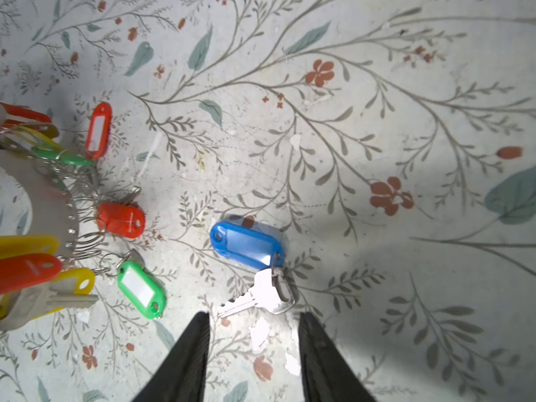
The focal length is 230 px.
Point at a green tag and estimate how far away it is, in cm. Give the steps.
Pixel: (140, 291)
Opposite edges: (120, 265), (163, 313)
Size in pixels = √((163 − 120)² + (313 − 265)²) = 64 px
Actual size ≈ 5.0 cm
Depth = focal length × actual size / size in pixels = 230 × 5.0 / 64 = 18.0 cm
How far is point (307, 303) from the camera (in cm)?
12.6
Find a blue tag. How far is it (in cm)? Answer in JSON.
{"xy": [245, 248], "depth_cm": 13.5}
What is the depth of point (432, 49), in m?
0.11
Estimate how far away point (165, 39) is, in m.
0.18
